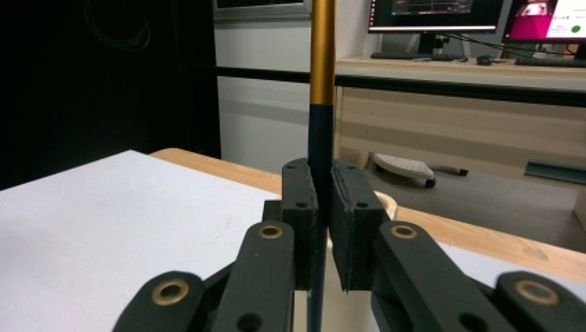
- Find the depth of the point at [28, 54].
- around 108.9 centimeters
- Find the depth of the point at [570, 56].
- around 130.3 centimeters
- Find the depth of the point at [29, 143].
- around 113.1 centimeters
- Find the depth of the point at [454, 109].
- around 121.2 centimeters
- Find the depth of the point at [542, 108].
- around 105.4 centimeters
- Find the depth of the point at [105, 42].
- around 128.7 centimeters
